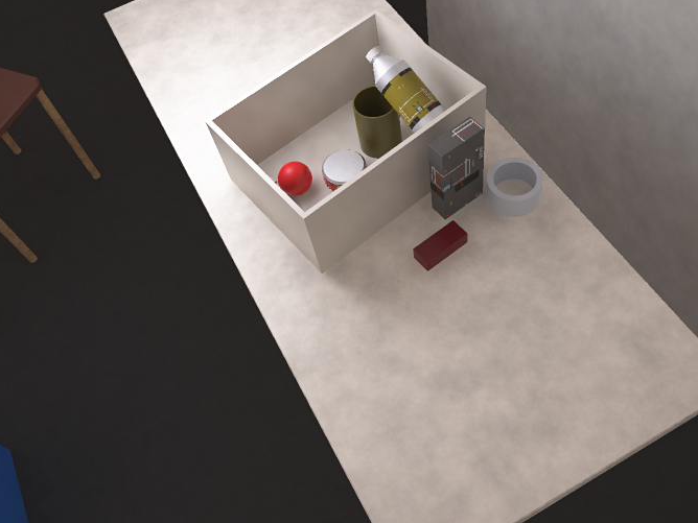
- How much distance separates the camera from the can at (342,167)?
- About 135 cm
- From this vantage point, how far off is the bottle at (403,90)?
- About 125 cm
- If I'm looking through this camera, how far away is the mug at (376,128)?
- About 133 cm
